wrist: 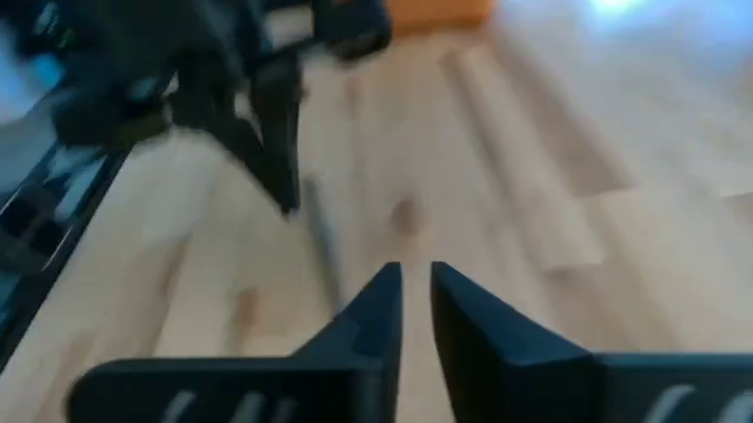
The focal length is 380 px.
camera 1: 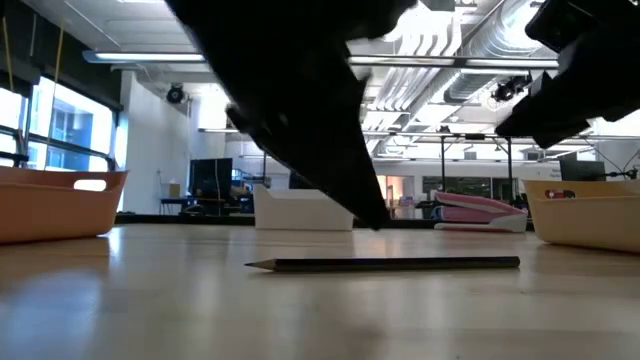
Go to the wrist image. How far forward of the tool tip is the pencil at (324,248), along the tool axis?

13.3cm

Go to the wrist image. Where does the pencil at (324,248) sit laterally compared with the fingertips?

Left 5.0cm

